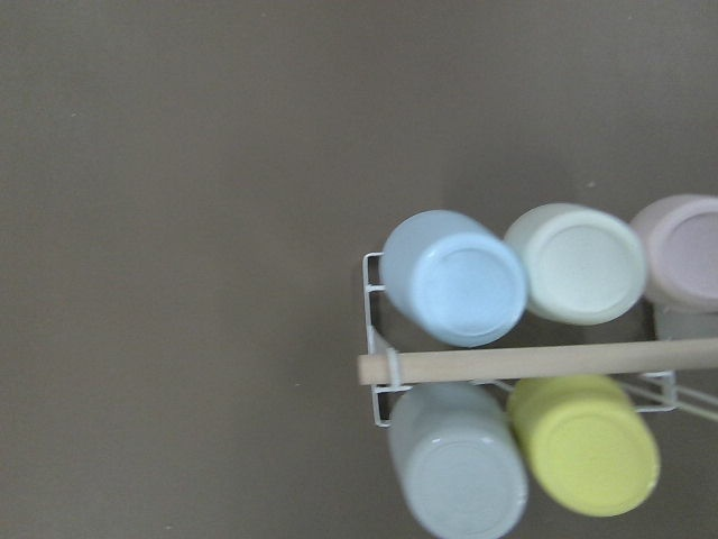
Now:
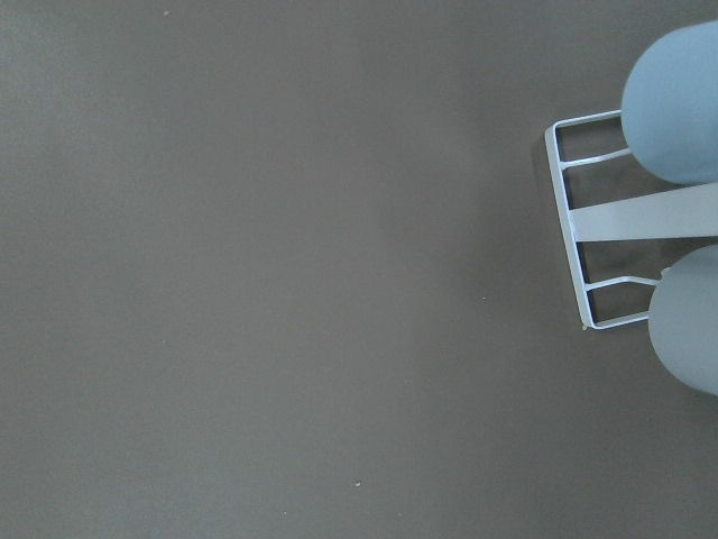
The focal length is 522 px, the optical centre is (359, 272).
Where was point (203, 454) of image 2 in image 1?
out of view
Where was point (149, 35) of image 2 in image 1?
[29, 144]
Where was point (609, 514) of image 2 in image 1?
out of view
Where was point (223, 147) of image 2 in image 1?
[66, 241]
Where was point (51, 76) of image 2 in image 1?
out of view
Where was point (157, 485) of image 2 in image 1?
out of view
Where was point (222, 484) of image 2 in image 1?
[2, 516]
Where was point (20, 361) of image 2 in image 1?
out of view
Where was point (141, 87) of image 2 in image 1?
[13, 182]
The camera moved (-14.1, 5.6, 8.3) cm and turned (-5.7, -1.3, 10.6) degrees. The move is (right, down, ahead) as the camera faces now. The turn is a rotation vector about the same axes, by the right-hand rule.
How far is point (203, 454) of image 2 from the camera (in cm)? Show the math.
Same point in image 1: out of view, so can't triangulate
Depth ≈ 33.8 cm
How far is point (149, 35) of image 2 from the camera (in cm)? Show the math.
Same point in image 1: (29, 144)
Lens distortion: small
Without the rotation = (29, 144) rotated by (5.7, 1.3, -10.6) degrees = (15, 153)
Shift in x = 15 − 149 = -134 px
Pixels from centre = 15 − 359 = -344 px
Depth = (focal length × move right − pixels from centre × move ahead) / shift = (522 × (-14.1) − (-344) × 8.3) / (-134) = (-7360.2 − (-2855.2)) / (-134) = -4505 / (-134) = 33.6 cm
